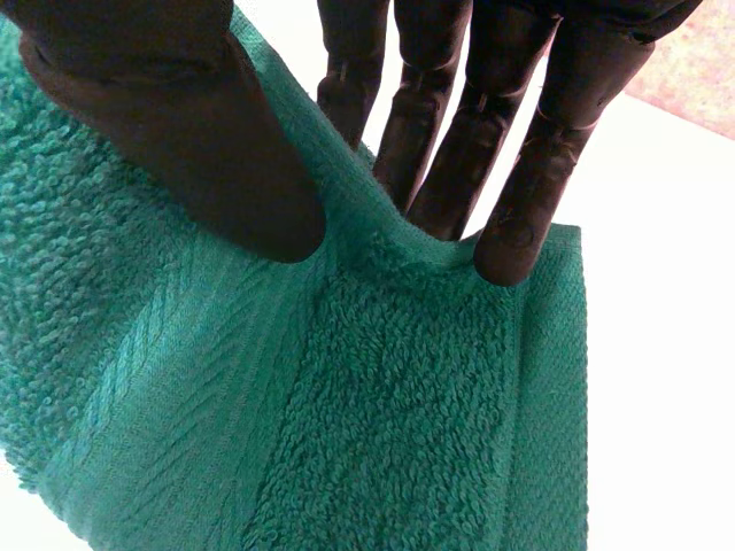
Which is the far one, the point at (x=618, y=170) or the point at (x=693, y=126)?
point at (x=693, y=126)
Find the depth of the point at (x=578, y=201). Measure in cm. Digits only.
39.2
How far is the point at (x=644, y=110) from where the picture was taken in cm? Digits only.
52.1
Find the real distance, not the image one, between the point at (x=644, y=110) and the point at (x=701, y=101). Measure in cm. Digits only.
6.0
How far off is the point at (x=617, y=173) from whoever took this picture in cm? Digits only.
42.9
What distance is the point at (x=714, y=53) from the camera at in cm? Digits only.
48.7
What's the camera depth reading for the point at (x=701, y=101) in cm? Digits only.
51.3
